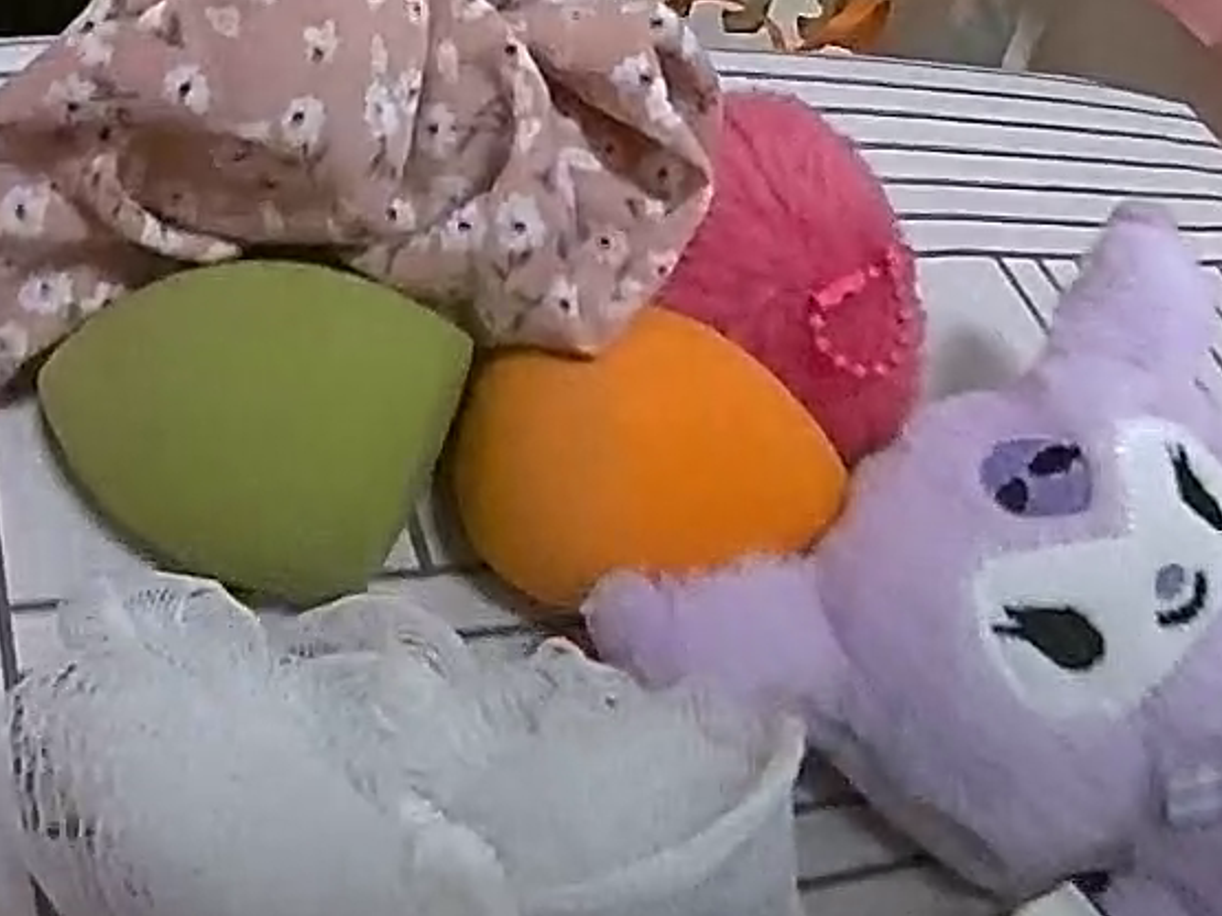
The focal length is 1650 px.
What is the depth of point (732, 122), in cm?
22.6
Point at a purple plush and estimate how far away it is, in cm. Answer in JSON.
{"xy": [1044, 630], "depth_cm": 18.0}
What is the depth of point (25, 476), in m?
0.210
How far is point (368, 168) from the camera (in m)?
0.179
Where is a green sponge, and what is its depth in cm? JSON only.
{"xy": [249, 412], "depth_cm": 18.7}
